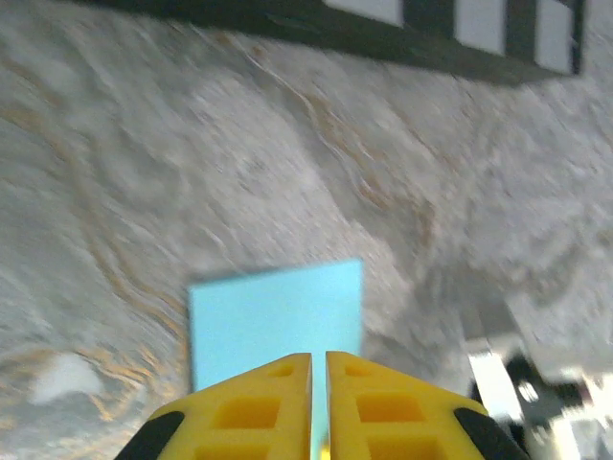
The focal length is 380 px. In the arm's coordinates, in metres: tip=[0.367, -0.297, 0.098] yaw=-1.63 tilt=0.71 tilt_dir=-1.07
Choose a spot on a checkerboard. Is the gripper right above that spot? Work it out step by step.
Checkerboard: at (461, 25)
Going straight down, the gripper lands at: (202, 299)
Gap right in the picture ≈ 0.113 m
Gap up in the picture ≈ 0.125 m
Picture right, in the arm's axes = (cos(yaw), sin(yaw)) = (cos(-1.63), sin(-1.63)) = (-0.059, -0.998)
Picture up, in the arm's axes = (-sin(yaw), cos(yaw)) = (0.998, -0.059)
Move = gap right * picture right + gap up * picture up = 0.113 * (-0.059, -0.998) + 0.125 * (0.998, -0.059) = (0.118, -0.120) m
New position = tip + move = (0.367, -0.297) + (0.118, -0.120) = (0.485, -0.417) m
Length of the move = sqrt(0.118^2 + (-0.120)^2) = 0.168 m
Lined up (within 0.02 m)? 0.168 >= 0.02, so no
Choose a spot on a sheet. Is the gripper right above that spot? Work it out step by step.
Sheet: at (277, 312)
Going straight down, the gripper lands at: (202, 299)
Gap right in the picture ≈ 0.037 m
Gap up in the picture ≈ -0.013 m
Picture right, in the arm's axes = (cos(yaw), sin(yaw)) = (cos(-1.63), sin(-1.63)) = (-0.059, -0.998)
Picture up, in the arm's axes = (-sin(yaw), cos(yaw)) = (0.998, -0.059)
Move = gap right * picture right + gap up * picture up = 0.037 * (-0.059, -0.998) + (-0.013) * (0.998, -0.059) = (-0.015, -0.036) m
New position = tip + move = (0.367, -0.297) + (-0.015, -0.036) = (0.352, -0.333) m
Length of the move = sqrt((-0.015)^2 + (-0.036)^2) = 0.039 m
Lined up (within 0.02 m)? 0.039 >= 0.02, so no
